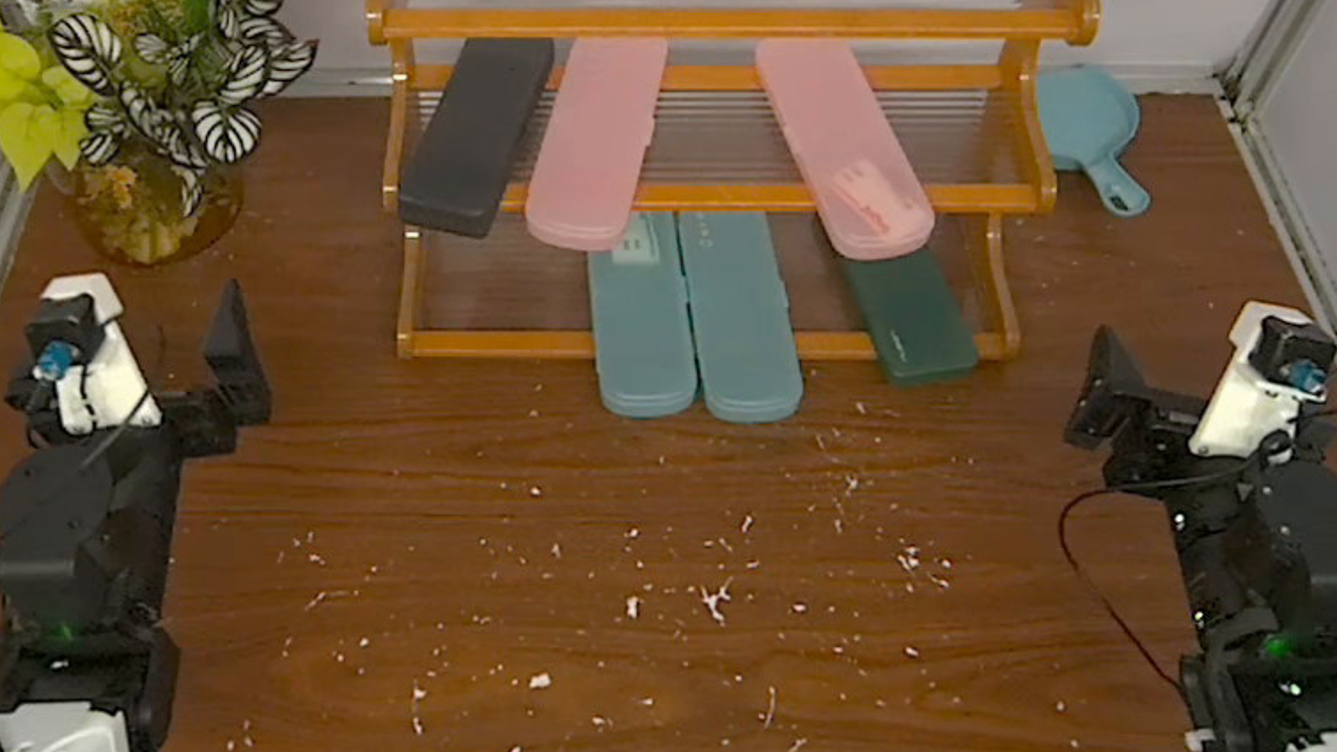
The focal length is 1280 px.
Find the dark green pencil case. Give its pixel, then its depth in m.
(922, 332), 1.006 m
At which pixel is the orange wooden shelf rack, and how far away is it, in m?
(834, 133), 0.960 m
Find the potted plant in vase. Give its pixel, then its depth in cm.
(130, 87), 87.9 cm
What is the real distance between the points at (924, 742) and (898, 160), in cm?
39.9
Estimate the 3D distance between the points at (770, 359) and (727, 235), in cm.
12.1
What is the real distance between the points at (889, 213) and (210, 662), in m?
0.566
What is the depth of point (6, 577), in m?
0.598
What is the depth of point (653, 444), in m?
0.990
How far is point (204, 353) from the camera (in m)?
0.730
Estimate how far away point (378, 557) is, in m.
0.931
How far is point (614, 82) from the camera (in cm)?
100.0
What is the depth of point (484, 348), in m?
1.022
